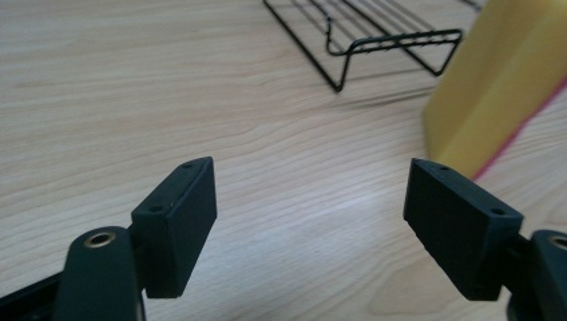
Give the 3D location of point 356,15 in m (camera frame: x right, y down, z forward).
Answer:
(0.087, -0.175, 0.347)

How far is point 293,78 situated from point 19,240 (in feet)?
0.673

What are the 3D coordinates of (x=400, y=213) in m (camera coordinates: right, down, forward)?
(0.067, 0.030, 0.167)

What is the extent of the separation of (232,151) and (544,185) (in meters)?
0.208

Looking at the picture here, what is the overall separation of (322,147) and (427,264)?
0.091m

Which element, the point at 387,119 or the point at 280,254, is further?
the point at 387,119

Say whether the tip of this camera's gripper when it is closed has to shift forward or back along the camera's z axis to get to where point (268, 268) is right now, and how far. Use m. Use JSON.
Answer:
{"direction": "forward", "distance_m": 0.026}

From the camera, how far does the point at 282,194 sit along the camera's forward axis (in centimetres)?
16.8

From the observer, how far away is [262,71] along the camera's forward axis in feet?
0.820

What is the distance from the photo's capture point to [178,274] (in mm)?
70

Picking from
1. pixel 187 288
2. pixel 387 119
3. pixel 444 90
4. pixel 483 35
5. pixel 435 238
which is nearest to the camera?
pixel 435 238

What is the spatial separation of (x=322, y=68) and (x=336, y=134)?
7.9 centimetres

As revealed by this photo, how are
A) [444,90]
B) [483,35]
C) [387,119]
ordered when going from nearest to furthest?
1. [483,35]
2. [444,90]
3. [387,119]

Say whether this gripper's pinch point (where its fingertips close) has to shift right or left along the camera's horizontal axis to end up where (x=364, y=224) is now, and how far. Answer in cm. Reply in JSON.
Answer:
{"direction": "right", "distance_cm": 3.5}

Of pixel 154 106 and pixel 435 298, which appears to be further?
pixel 154 106

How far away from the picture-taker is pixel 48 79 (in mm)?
218

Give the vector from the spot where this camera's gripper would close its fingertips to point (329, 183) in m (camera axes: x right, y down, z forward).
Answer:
(0.018, 0.007, 0.063)

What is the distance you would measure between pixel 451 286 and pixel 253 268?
0.097 meters

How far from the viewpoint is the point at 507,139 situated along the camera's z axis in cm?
15.7

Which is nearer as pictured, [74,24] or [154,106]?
[154,106]

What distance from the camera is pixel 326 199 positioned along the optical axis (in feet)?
0.553

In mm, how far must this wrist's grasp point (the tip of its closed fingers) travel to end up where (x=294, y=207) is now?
53

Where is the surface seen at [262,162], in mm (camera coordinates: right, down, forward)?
(-13, 1, 183)

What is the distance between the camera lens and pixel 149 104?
0.688ft

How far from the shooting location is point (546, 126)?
0.769 feet

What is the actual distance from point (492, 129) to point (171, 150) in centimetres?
18.6

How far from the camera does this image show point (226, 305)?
127mm
